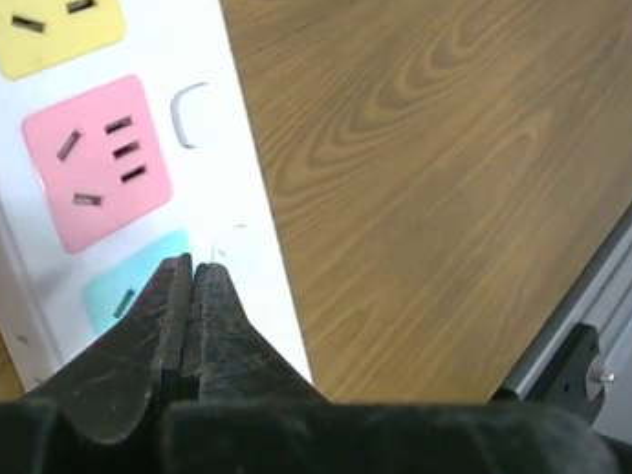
Check whether the distance from the camera to point (585,224) exceeds 1000mm. Return a boolean. -> False
Which of point (79,13) and point (367,11) is at the front, depth-wise? Answer in a sentence. -> Point (79,13) is the nearer one.
Length of the straight line joining point (457,19) and point (79,13)? Answer in a sentence. -> It comes to 213mm.
Camera distance of point (457,19)? Tell me briefly. -> 324mm or so.
Find the distance between point (163,167) and point (213,277). Answer in a sentence. -> The distance is about 52mm.
depth of point (585,92)
Answer in a sentence. -> It's roughly 441mm from the lens.
Range to point (213,277)? Answer in a sentence. -> The camera is 133mm from point (213,277).
